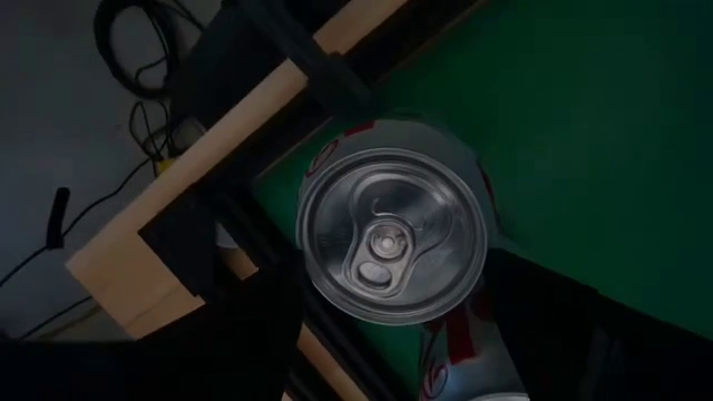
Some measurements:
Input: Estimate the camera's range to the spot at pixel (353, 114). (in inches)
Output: The spot at pixel (353, 114) sits about 7.7 inches away.
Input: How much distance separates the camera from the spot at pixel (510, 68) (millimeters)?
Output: Roughly 197 millimeters.
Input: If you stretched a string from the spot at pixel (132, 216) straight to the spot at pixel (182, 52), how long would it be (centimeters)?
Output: Estimated: 95.2 centimeters.
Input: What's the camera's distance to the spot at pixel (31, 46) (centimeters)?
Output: Approximately 111.1 centimeters.
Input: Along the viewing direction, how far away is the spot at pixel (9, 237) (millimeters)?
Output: Roughly 1382 millimeters from the viewpoint.
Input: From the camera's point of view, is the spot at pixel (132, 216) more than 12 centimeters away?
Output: Yes.
